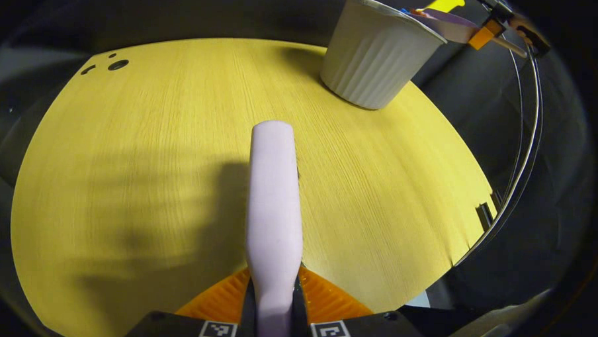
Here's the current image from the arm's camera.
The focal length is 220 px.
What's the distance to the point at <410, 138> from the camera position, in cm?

40.7 cm.

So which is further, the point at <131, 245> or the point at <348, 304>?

The point at <131, 245>.

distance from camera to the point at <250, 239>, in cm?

11.0 cm.

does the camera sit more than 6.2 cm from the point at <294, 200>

Yes.

